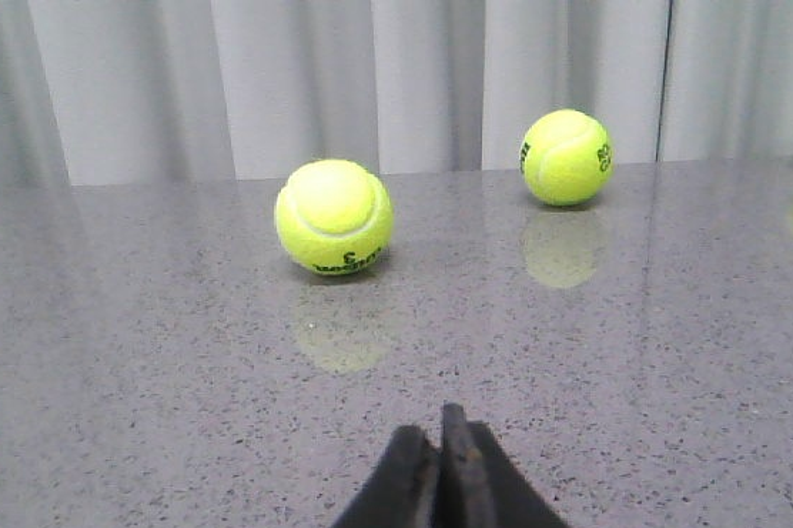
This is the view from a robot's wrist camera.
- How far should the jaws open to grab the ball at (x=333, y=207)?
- 7.1 cm
